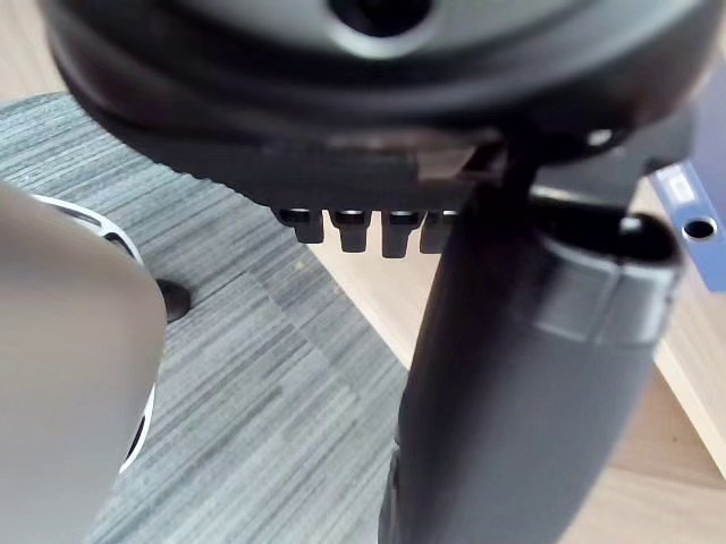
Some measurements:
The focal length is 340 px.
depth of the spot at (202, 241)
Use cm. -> 56.0 cm.
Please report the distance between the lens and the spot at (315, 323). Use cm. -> 62.5 cm.
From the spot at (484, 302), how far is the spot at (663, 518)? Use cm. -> 50.7 cm.
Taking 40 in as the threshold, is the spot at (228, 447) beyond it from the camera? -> No.
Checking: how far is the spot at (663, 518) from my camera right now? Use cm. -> 36.7 cm.
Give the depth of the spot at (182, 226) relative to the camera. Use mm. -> 549 mm.
